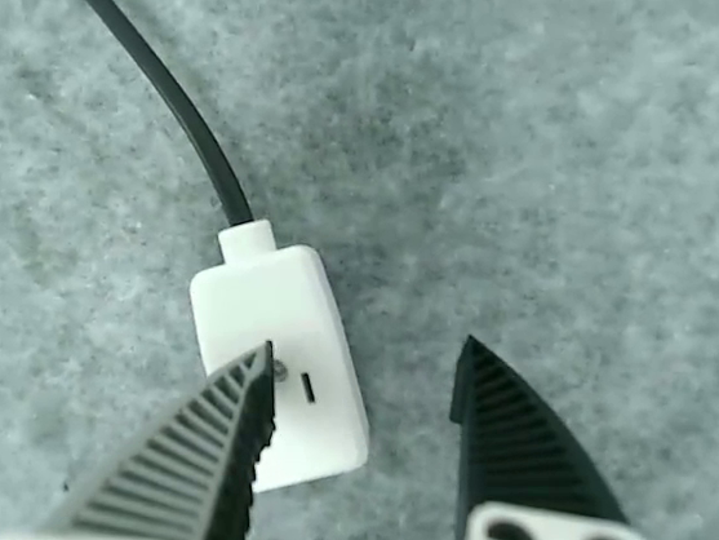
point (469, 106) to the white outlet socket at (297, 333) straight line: 2.6 inches
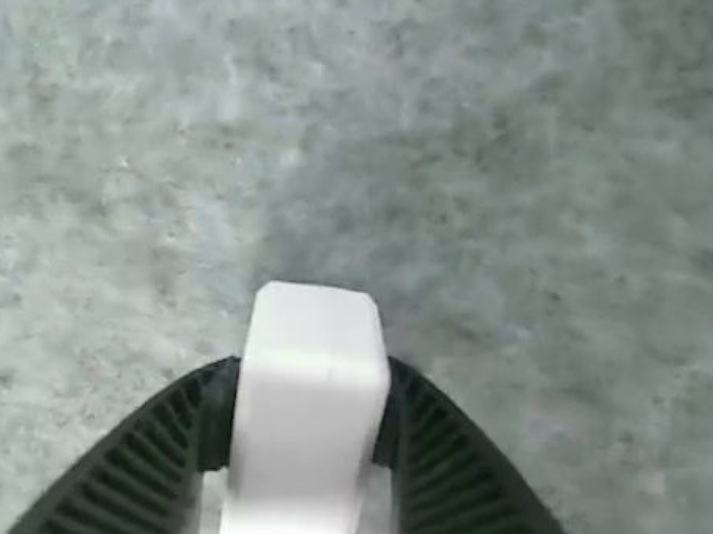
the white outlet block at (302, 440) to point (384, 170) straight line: 2.0 inches
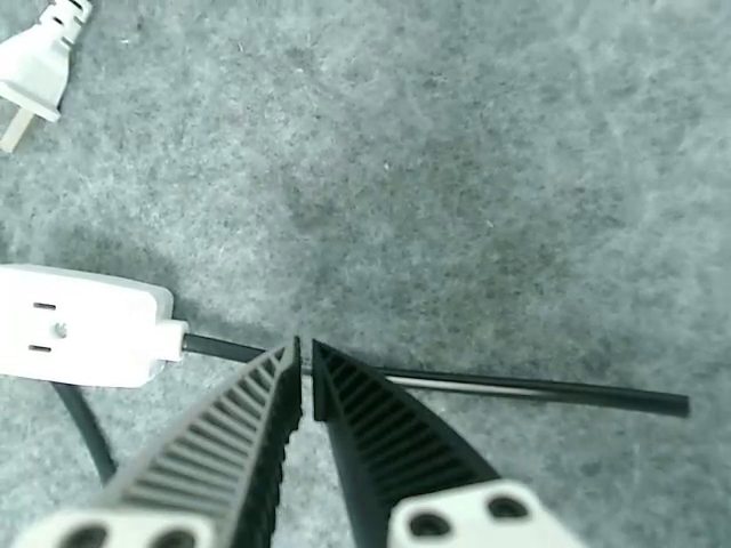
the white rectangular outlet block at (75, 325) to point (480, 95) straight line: 5.0 inches
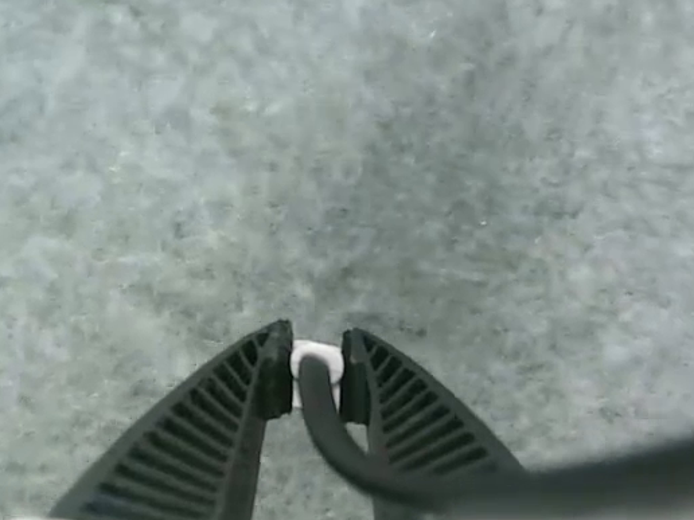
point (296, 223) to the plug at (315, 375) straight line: 2.6 inches
